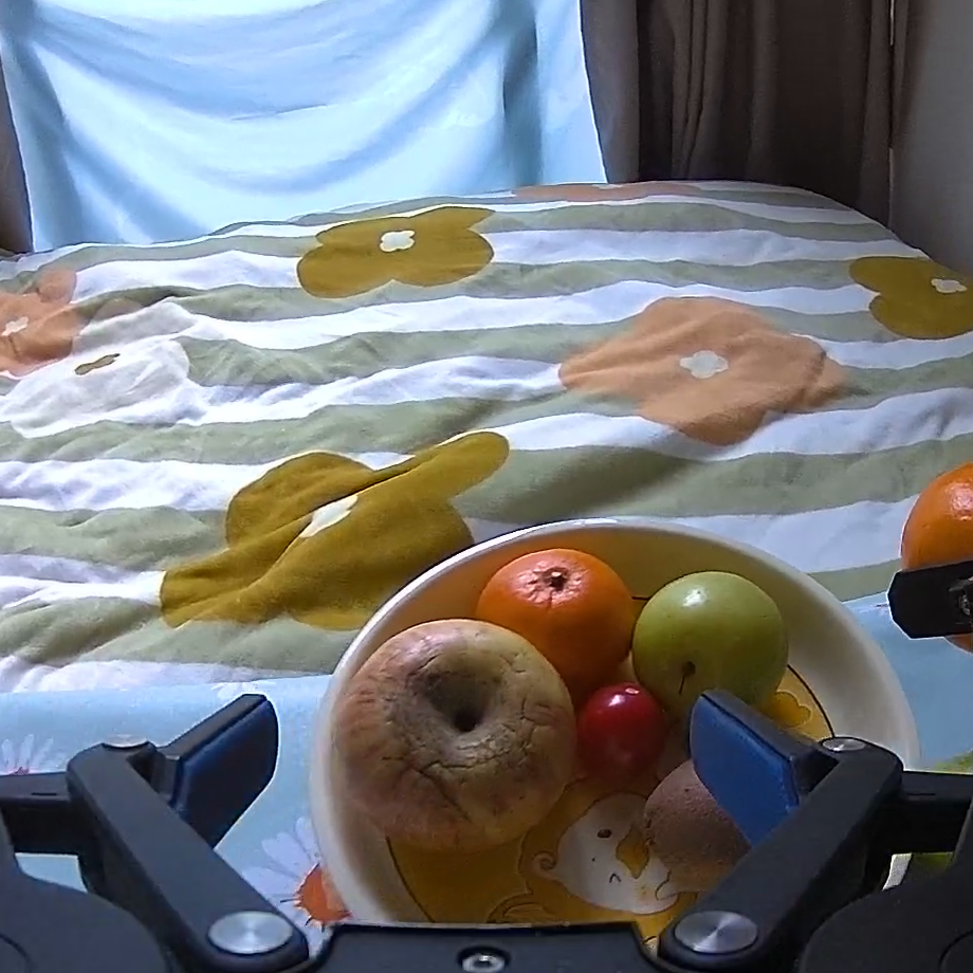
Q1. Which way would you flick the small red fruit @ 621,728, right or left from the camera's view, to widen its gap to the wrinkled apple @ 452,737?
A1. right

Q2. As the camera sees it, on which side, right or left, is the small red fruit @ 621,728 free to be touched without a sideways swipe also catching the wrinkled apple @ 452,737?
A2. right

